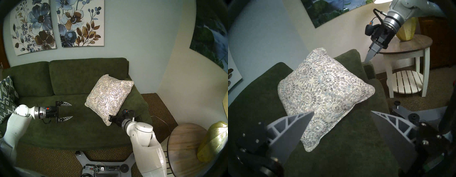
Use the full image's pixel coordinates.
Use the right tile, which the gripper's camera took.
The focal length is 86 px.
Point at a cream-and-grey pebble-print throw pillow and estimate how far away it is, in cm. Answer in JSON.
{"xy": [324, 89], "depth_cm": 35.3}
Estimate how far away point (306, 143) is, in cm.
37.0
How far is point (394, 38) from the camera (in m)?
0.95
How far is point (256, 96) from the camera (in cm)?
44.0
